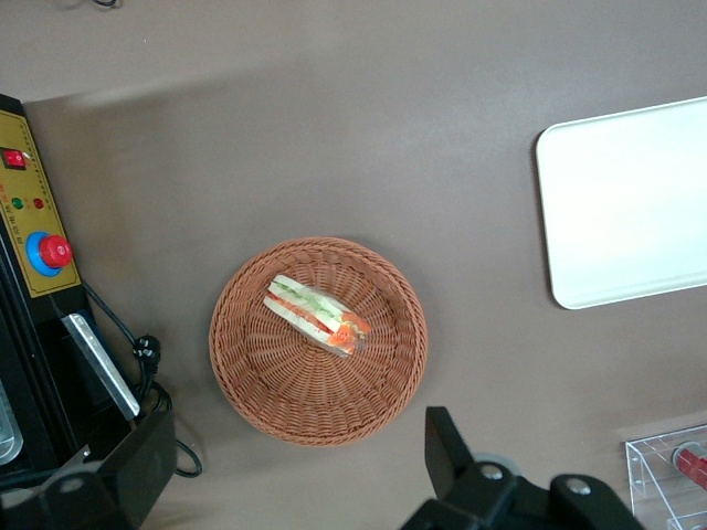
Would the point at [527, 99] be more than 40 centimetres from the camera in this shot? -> Yes.
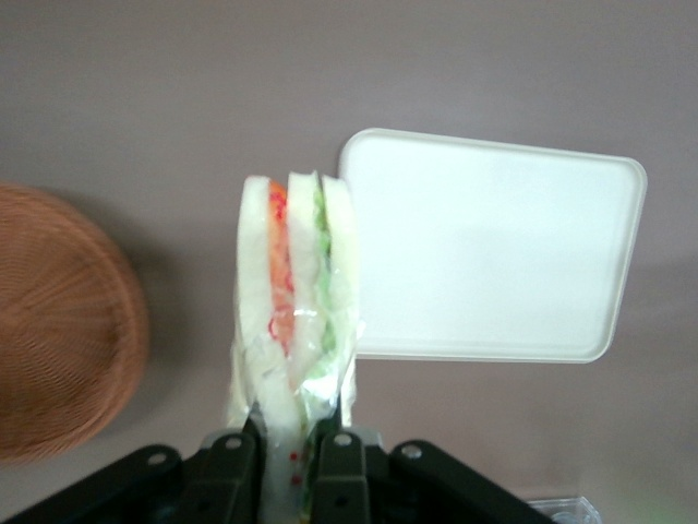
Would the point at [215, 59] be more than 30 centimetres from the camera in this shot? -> Yes.
